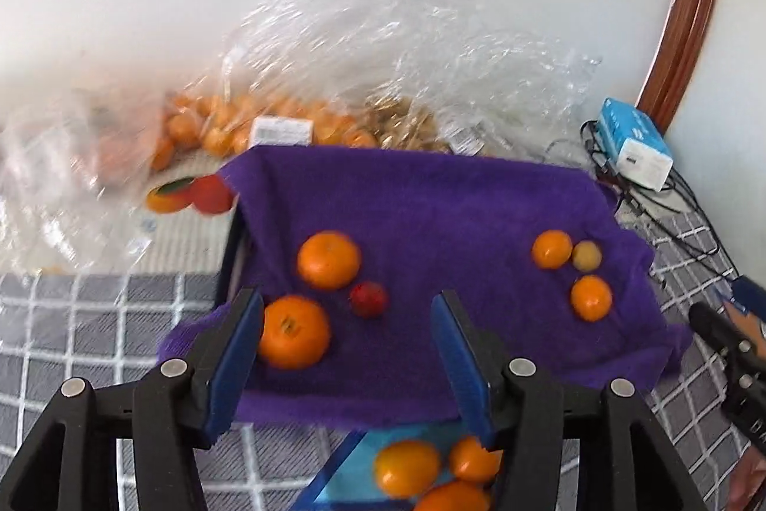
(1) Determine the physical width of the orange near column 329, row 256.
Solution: Approximately 4 centimetres.
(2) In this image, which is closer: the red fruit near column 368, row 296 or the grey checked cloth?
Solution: It looks like the grey checked cloth is nearer.
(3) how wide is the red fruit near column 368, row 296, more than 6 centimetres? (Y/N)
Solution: N
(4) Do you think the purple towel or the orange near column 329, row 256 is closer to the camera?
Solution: The orange is the nearer one.
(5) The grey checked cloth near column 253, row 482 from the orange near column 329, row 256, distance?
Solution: Around 15 centimetres.
